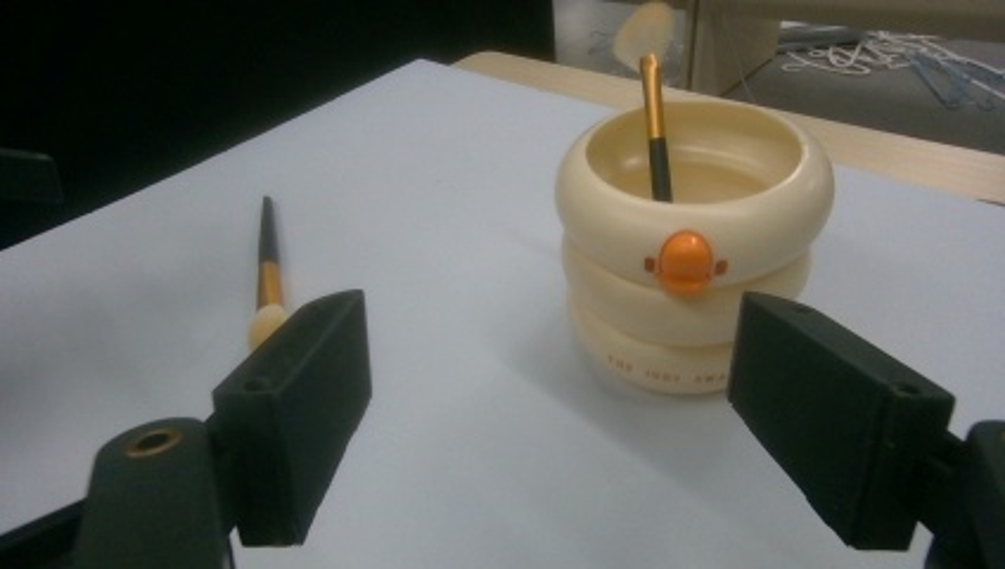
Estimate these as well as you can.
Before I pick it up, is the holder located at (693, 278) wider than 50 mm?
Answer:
yes
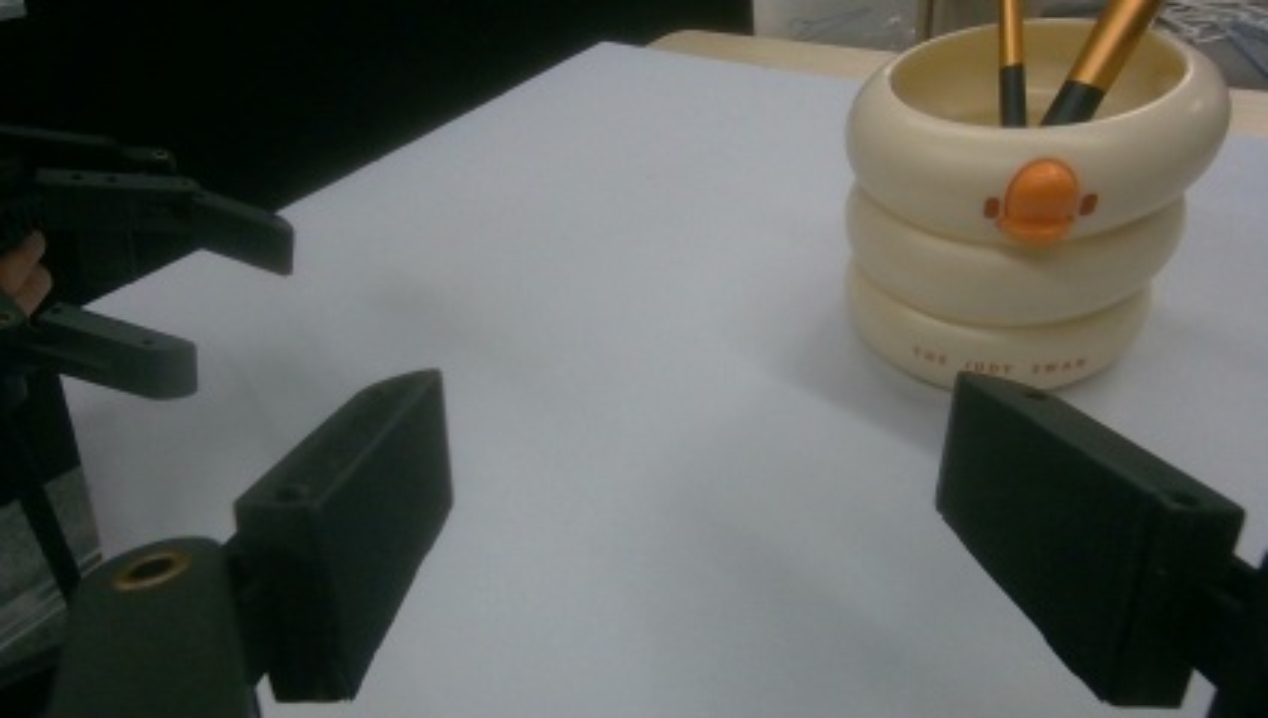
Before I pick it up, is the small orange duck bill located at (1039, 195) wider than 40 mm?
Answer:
no
